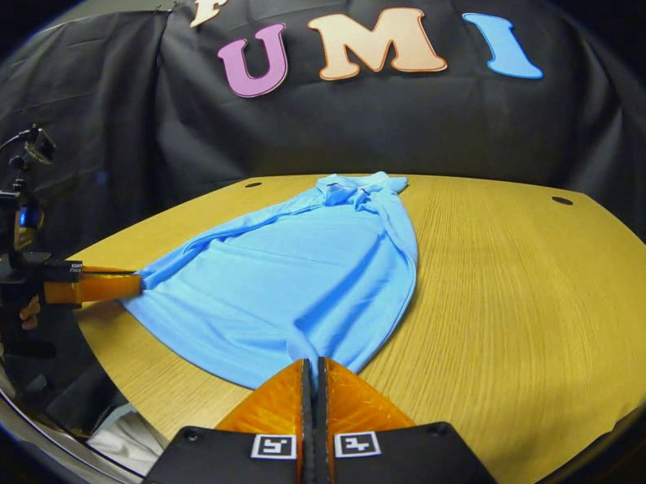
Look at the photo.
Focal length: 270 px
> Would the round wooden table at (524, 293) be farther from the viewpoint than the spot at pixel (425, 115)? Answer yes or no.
No
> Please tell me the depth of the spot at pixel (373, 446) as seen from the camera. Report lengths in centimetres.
5.4 cm
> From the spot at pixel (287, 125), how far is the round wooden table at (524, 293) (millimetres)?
808 mm
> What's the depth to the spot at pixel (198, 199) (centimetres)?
71.1 cm
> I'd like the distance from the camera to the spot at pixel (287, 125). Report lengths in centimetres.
76.1 cm
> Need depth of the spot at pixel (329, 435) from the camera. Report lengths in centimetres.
6.8 cm
